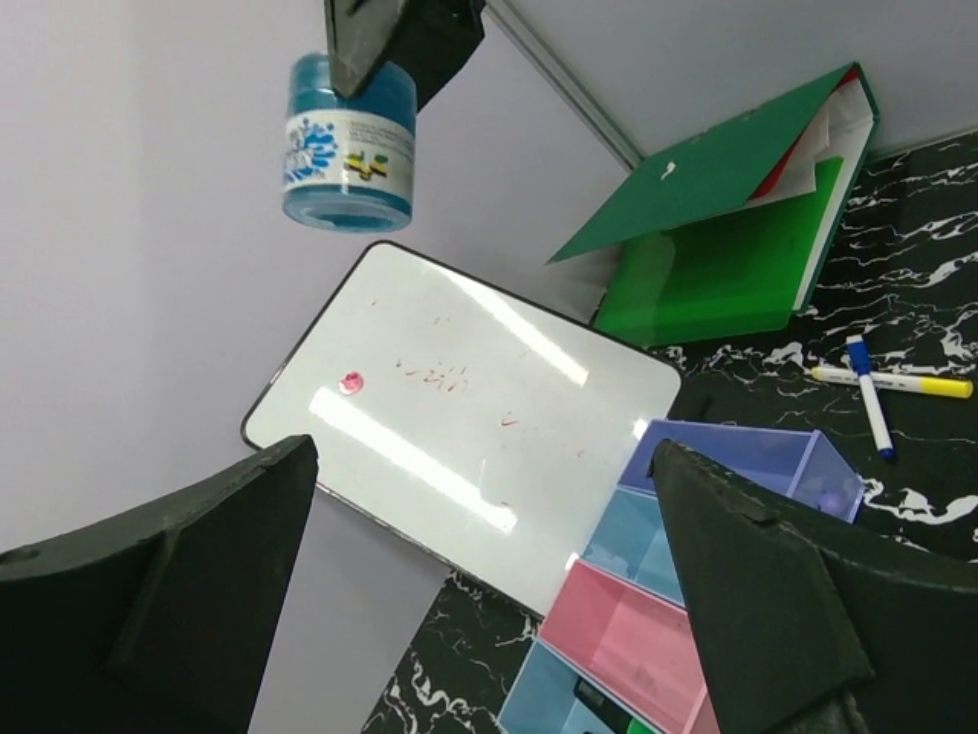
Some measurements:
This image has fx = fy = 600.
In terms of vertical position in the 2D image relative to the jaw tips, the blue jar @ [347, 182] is further up.
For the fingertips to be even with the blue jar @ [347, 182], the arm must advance 16.0 cm.
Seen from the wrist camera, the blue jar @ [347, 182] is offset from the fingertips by 6.5 cm left.
